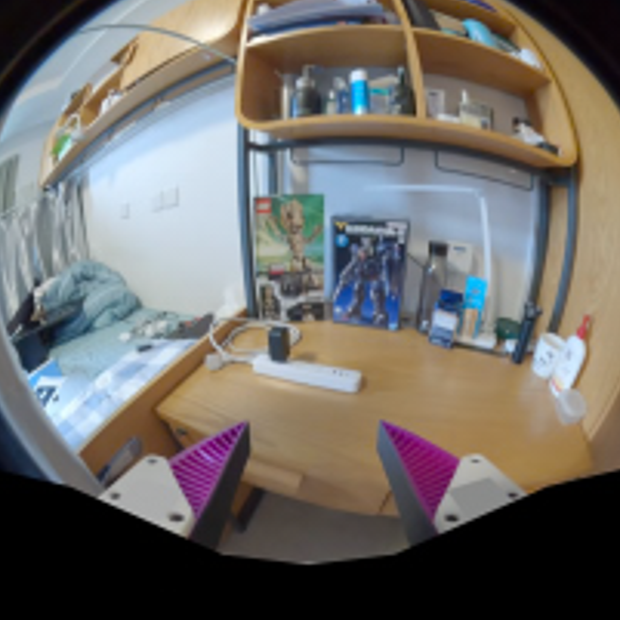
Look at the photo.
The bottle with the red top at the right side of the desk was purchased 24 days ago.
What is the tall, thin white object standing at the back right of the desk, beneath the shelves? A desk lamp
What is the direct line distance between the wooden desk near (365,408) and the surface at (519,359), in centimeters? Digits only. 44.7
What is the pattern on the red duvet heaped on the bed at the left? The duvet heaped on the bed is not red; it is a muted blue-green.
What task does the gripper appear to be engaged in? The open gripper appears to be approaching the desk, possibly to handle the items near its centre, although the exact task is not certain.
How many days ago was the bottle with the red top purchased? The bottle with the red top was purchased 24 days ago.
